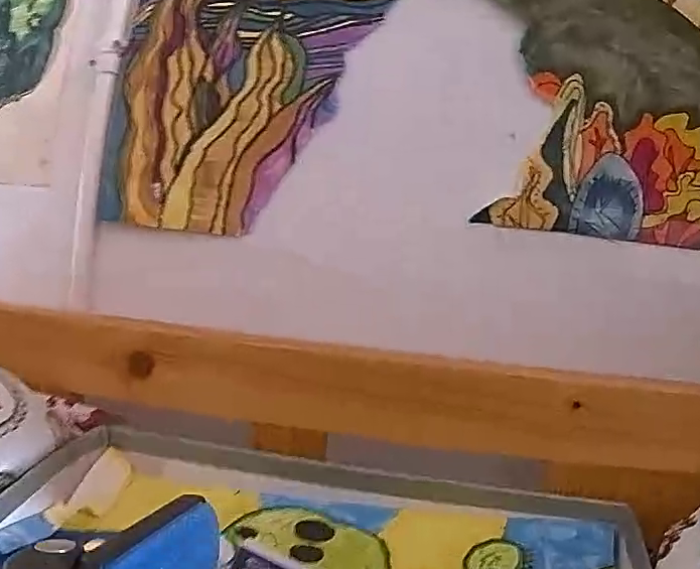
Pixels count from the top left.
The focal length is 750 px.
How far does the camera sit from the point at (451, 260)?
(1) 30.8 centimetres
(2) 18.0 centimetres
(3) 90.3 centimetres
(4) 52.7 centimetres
(4)
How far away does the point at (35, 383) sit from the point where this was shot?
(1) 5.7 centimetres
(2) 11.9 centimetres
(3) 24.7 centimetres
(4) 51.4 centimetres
(4)
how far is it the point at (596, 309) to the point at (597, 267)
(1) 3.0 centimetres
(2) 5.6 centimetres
(1)
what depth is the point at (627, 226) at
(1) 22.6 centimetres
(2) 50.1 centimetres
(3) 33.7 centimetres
(2)
